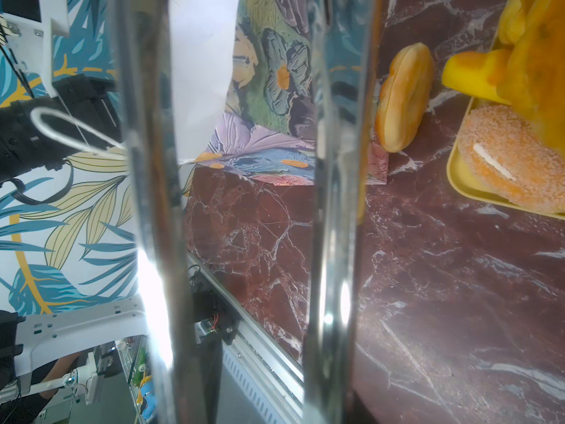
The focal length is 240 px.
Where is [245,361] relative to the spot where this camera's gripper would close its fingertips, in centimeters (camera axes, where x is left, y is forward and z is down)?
(7.0, 39.3, 23.7)

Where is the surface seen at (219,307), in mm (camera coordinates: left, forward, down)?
(150, 547, 208)

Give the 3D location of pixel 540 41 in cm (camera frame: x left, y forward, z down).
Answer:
(-18.5, 18.8, -11.5)

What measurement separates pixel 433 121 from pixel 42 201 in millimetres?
760

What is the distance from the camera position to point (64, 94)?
208mm

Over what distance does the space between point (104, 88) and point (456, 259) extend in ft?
1.408

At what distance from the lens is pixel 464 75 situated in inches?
9.69

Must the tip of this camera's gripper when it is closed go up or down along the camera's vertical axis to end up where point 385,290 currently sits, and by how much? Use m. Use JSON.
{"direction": "down", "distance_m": 0.049}

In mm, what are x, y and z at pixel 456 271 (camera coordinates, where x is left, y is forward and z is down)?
(-196, 291, 63)

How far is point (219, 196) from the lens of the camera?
0.603m

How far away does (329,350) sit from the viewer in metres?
0.081

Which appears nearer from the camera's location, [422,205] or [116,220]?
[422,205]

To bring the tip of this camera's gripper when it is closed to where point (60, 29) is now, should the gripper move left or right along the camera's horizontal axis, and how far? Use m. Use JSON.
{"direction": "left", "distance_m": 0.210}

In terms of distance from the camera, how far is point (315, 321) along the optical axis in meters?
0.083

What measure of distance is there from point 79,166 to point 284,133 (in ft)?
2.008

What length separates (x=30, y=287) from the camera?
0.539 meters

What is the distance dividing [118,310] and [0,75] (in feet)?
1.582

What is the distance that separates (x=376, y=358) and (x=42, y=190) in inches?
29.00

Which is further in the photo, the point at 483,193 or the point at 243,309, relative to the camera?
the point at 243,309

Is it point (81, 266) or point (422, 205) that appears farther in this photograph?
point (81, 266)

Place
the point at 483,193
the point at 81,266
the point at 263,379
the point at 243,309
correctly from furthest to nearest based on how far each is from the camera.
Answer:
1. the point at 81,266
2. the point at 243,309
3. the point at 263,379
4. the point at 483,193

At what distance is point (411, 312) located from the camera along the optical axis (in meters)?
0.316

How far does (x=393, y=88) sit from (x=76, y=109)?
12.67 inches

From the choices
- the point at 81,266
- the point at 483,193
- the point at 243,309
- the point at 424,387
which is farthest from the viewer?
the point at 81,266

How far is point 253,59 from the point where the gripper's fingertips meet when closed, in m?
0.149

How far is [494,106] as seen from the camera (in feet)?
0.821

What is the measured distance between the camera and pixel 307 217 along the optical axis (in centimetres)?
42.6
